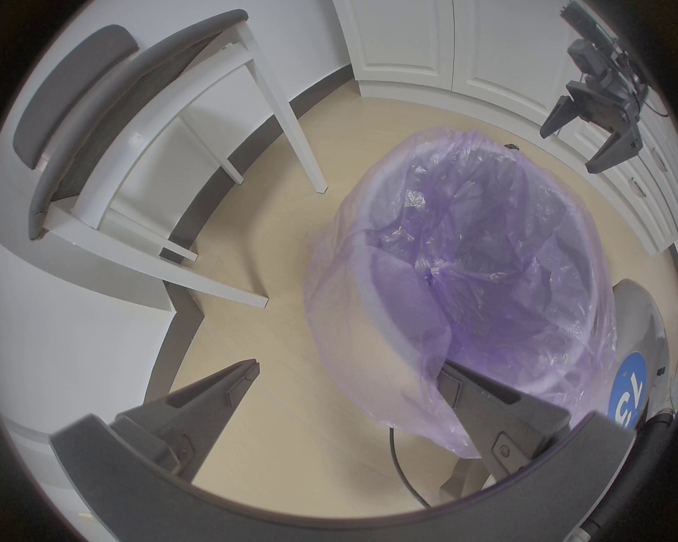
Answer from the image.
Q: Pick the farther one: the surface at (196, 310) or the surface at (212, 226).
[1] the surface at (196, 310)
[2] the surface at (212, 226)
A: 2
Q: Pick the nearer of the surface at (217, 225) and the surface at (281, 233).
[1] the surface at (217, 225)
[2] the surface at (281, 233)
A: 2
Q: Is the separation between the surface at (192, 286) and the camera under 51 centimeters?
[1] Yes
[2] No
A: 1
Q: Give the depth of the surface at (283, 248) relative to the camera.
[1] 20.4 centimeters
[2] 9.3 centimeters
[3] 44.6 centimeters
A: 3
Q: the surface at (229, 257) further than 86 centimeters from cam
[1] Yes
[2] No
A: 2
